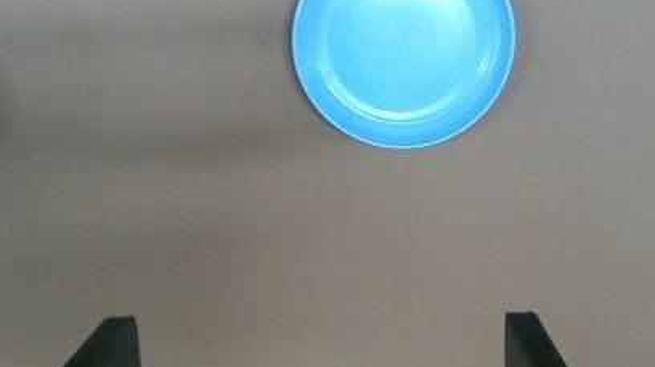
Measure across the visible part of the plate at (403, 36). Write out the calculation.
Physical size ~ 19.8 cm
Edge pixels: (292, 38), (514, 38)
Size in the image = 514 - 292 = 222 px
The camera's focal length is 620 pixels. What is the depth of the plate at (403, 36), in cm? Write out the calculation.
Distance = focal length * physical size / size in the image = 620 * 19.8 / 222 = 55.3 cm
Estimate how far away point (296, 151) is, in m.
0.599
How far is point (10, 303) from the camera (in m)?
0.640
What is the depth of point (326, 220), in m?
0.616
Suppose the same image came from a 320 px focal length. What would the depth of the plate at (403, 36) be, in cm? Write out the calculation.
Distance = focal length * physical size / size in the image = 320 * 19.8 / 222 = 28.5 cm
